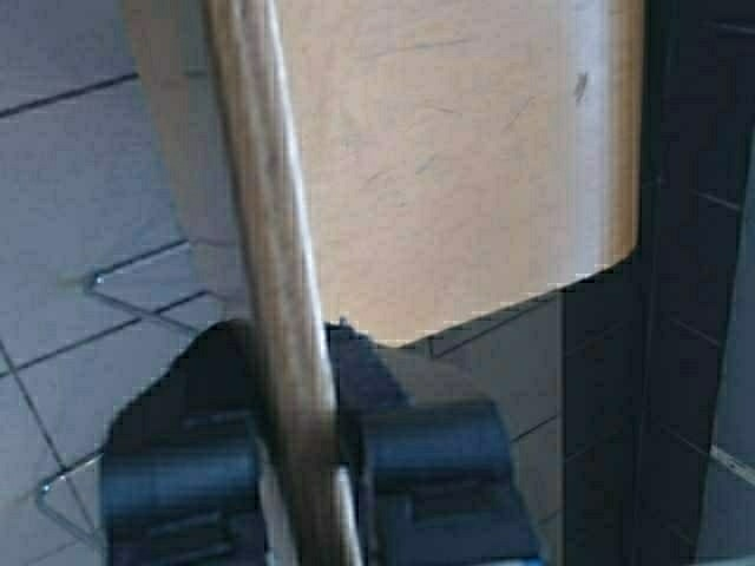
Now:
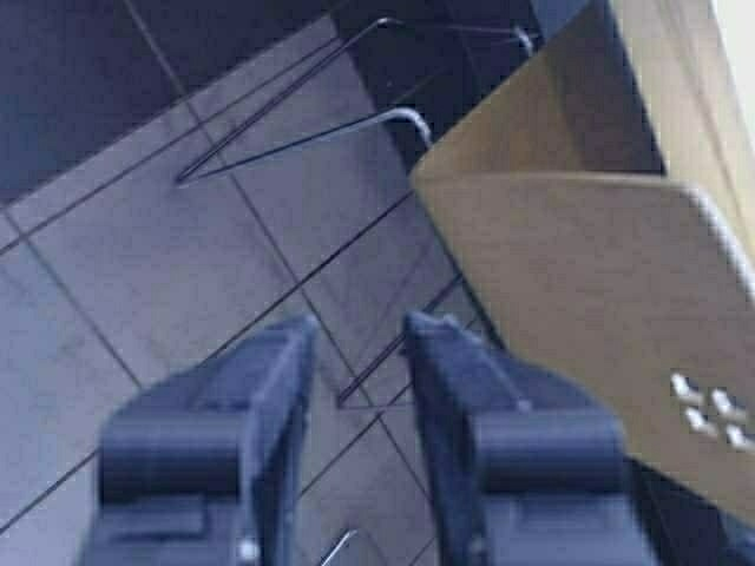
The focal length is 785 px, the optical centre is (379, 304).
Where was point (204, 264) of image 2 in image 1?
out of view
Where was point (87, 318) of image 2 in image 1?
out of view
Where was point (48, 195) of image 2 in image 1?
out of view
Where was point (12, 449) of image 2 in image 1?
out of view
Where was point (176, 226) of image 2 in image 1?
out of view
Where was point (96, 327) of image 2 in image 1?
out of view
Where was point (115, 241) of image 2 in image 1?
out of view
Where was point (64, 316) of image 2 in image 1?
out of view
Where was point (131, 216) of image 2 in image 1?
out of view
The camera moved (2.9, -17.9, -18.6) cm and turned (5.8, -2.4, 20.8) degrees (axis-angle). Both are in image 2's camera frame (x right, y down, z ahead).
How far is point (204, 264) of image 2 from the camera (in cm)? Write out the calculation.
Same point in image 1: out of view, so can't triangulate
Depth ≈ 116.9 cm
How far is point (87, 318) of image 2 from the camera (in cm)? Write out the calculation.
Same point in image 1: out of view, so can't triangulate
Depth ≈ 107.0 cm
